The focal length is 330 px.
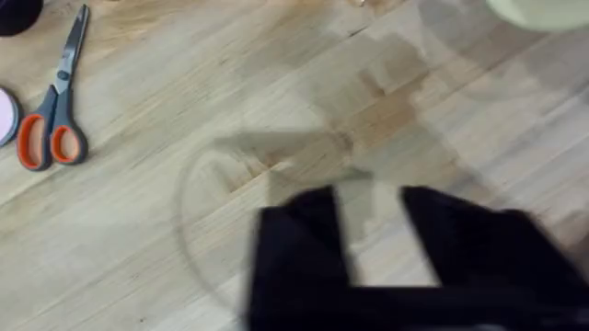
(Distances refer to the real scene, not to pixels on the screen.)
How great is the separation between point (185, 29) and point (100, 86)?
0.127 metres

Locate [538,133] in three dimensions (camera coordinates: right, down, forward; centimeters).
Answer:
(33.0, -4.7, 44.7)

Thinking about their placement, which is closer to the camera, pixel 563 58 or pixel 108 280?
pixel 108 280

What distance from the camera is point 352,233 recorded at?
1.423 feet

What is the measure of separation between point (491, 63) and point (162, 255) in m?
0.495

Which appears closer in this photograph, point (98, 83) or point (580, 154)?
point (98, 83)

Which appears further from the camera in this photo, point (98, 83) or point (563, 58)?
point (563, 58)

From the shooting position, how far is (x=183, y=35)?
0.423 metres

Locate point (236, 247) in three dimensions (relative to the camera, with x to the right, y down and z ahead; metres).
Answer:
(-0.070, 0.100, 0.426)

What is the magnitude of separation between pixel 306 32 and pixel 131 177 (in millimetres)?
289

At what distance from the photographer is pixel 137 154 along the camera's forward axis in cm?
42.0

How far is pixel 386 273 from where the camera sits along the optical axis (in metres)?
0.436

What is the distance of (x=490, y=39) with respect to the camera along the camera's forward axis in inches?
17.49

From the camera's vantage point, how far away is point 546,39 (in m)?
0.448

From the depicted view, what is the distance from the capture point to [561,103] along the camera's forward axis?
449 mm

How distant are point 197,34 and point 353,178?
0.890 ft

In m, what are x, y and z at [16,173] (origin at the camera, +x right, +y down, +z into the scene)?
(-0.339, 0.005, 0.412)

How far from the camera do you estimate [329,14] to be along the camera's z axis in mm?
433

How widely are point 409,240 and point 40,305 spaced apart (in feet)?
1.551

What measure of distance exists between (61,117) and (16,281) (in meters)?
0.210

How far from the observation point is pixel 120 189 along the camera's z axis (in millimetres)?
419
